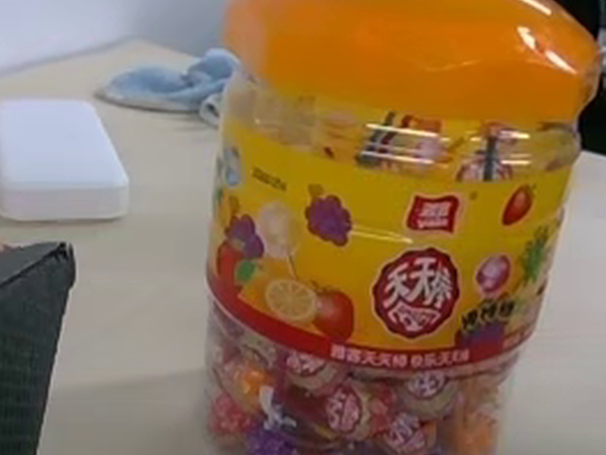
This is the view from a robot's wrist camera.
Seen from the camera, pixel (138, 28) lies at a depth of 974 mm.
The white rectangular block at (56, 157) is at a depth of 582 mm.
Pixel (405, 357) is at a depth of 323 mm.
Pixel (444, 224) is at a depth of 304 mm.
